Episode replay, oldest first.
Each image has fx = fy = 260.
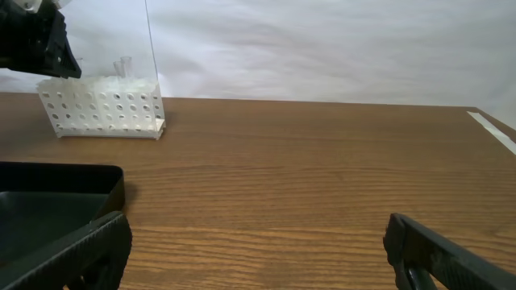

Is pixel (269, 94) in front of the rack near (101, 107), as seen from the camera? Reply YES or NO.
NO.
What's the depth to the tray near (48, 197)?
About 33.3cm.
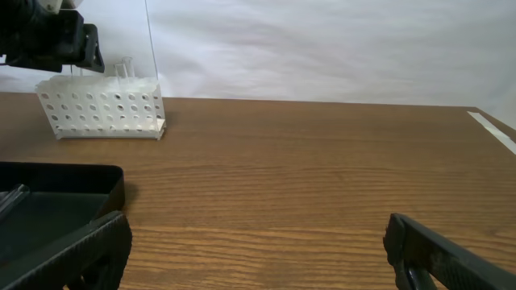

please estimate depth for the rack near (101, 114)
About 43.6cm.
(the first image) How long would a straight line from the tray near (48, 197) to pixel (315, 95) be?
About 53.2cm.
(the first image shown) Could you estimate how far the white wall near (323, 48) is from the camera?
About 56.8cm.
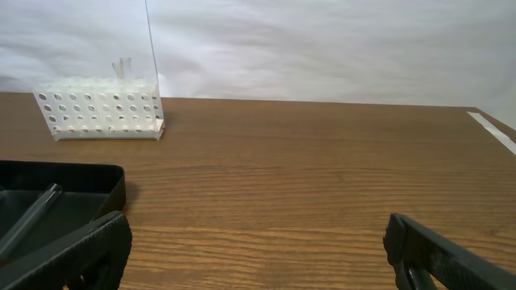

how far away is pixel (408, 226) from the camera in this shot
About 8.6cm.
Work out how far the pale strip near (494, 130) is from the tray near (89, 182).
About 73.3cm.
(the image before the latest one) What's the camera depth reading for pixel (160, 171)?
About 38.6cm.
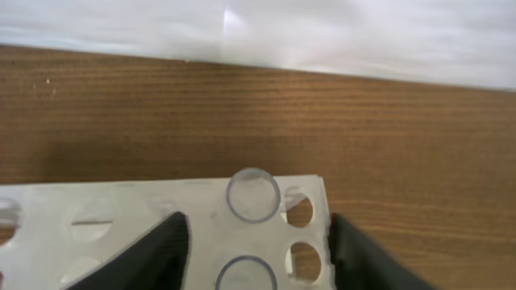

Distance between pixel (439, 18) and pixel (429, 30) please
About 1.3cm.
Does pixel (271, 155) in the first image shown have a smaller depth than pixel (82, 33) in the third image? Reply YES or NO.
YES.
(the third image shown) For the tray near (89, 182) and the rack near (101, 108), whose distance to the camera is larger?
The rack.
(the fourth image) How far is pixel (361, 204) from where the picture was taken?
About 22.6cm.
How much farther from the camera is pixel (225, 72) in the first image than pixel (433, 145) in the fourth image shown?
33.2cm.
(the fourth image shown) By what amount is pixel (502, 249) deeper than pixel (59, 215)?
About 12.4cm.
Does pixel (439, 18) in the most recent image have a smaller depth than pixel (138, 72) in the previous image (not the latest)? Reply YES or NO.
YES.
